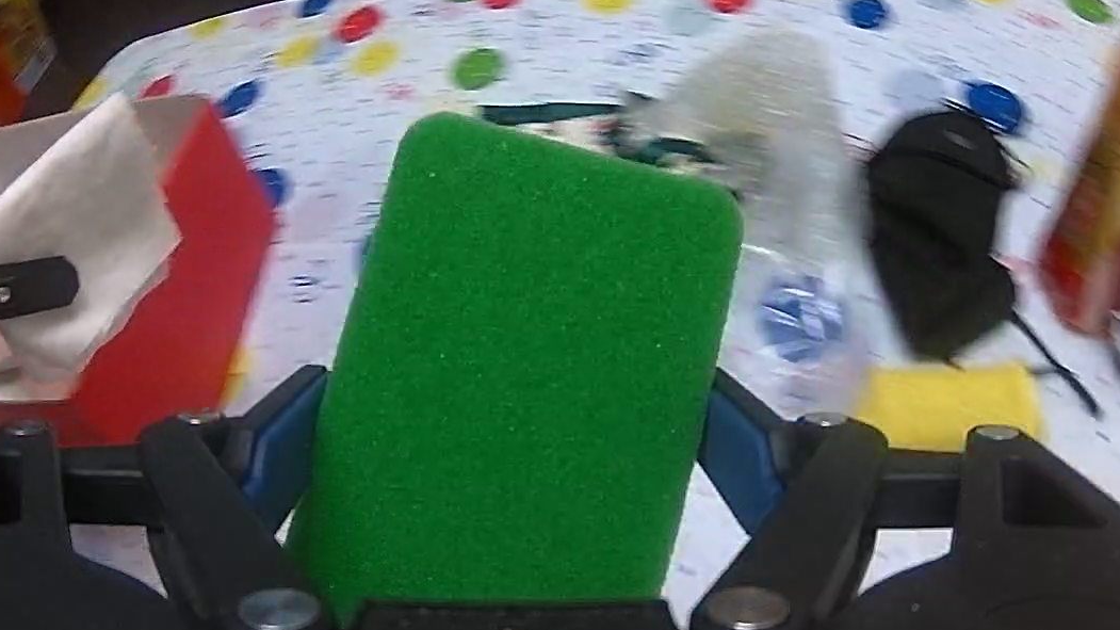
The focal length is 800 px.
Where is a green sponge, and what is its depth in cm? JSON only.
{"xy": [512, 414], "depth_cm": 12.9}
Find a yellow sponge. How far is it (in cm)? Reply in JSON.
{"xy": [926, 404], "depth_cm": 30.1}
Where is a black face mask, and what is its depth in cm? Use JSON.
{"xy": [938, 178], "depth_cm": 38.0}
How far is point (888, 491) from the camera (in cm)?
8.8
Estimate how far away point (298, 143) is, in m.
0.552
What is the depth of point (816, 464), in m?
0.090
